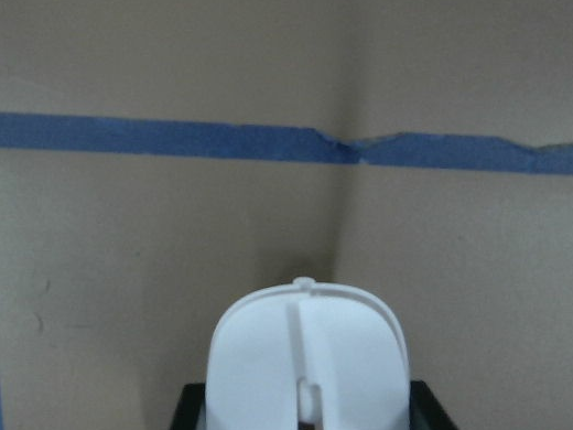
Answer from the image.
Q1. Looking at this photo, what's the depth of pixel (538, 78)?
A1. 5.8in.

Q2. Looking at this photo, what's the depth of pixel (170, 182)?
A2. 5.9in.

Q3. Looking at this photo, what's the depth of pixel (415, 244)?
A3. 6.2in.

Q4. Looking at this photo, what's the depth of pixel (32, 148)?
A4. 5.7in.

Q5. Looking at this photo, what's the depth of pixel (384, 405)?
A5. 5.5in.

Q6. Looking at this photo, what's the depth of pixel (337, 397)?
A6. 5.5in.

